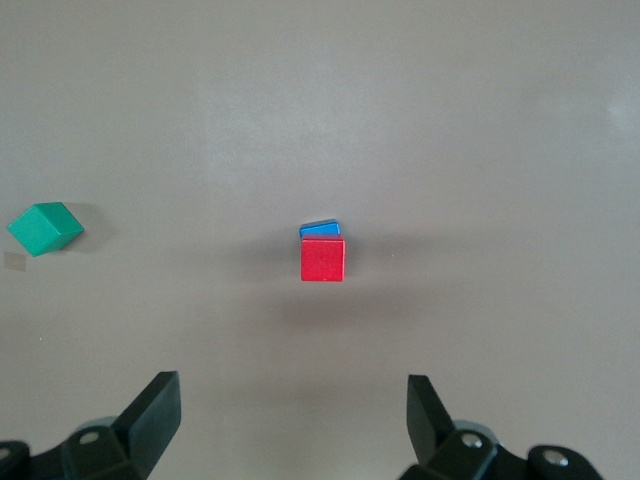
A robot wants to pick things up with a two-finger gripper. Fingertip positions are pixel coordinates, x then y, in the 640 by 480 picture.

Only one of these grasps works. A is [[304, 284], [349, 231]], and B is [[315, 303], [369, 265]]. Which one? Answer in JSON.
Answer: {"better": "A", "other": "slips"}

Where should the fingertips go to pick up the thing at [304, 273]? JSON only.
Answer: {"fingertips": [[293, 254], [351, 254]]}

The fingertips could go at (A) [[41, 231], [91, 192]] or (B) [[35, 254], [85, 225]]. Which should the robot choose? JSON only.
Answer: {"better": "B", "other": "finger_hits_object"}

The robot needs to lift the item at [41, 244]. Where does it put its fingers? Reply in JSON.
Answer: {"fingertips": [[31, 198], [81, 247]]}

